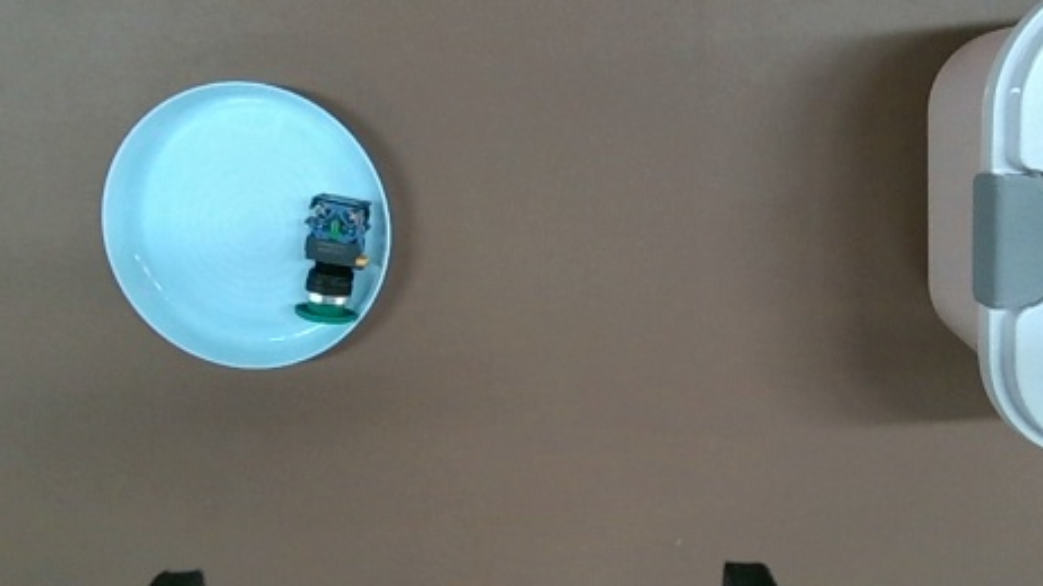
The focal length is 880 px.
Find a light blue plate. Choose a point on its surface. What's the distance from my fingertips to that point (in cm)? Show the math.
Where the fingertips would meet: pixel (470, 583), depth ~ 16.4 cm
Light blue plate: pixel (215, 176), depth ~ 56.6 cm
Forward = object depth - fingertip depth = 56.6 - 16.4 = 40.2 cm
Right of the fingertips ~ -19.1 cm
Down from the fingertips ~ -11.2 cm
Total distance = sqrt(forward**2 + right**2 + down**2) = sqrt(40.2**2 + (-19.1)**2 + (-11.2)**2) = 45.9 cm
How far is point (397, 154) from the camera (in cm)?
56.1
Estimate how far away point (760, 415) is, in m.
0.59
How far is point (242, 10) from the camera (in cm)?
54.6
